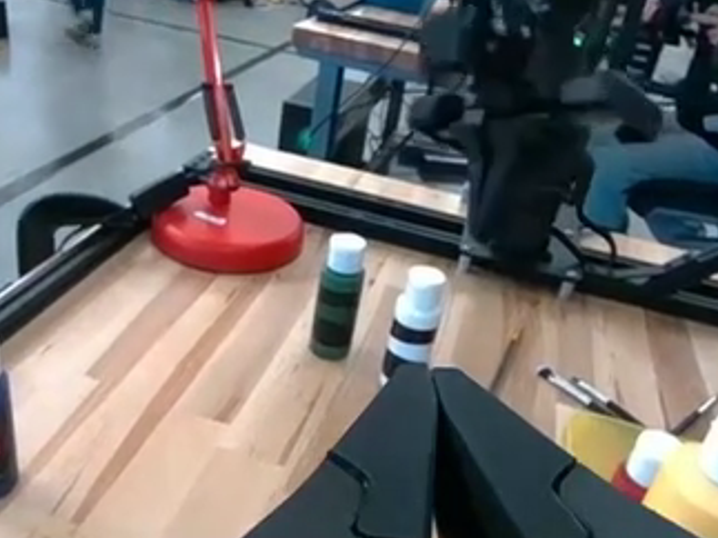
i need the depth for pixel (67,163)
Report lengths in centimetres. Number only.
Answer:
329.1
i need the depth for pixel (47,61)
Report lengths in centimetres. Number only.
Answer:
452.1
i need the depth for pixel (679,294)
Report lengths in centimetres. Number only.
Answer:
76.6
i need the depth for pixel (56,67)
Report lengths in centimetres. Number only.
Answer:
444.1
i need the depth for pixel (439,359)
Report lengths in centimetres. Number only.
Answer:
61.6
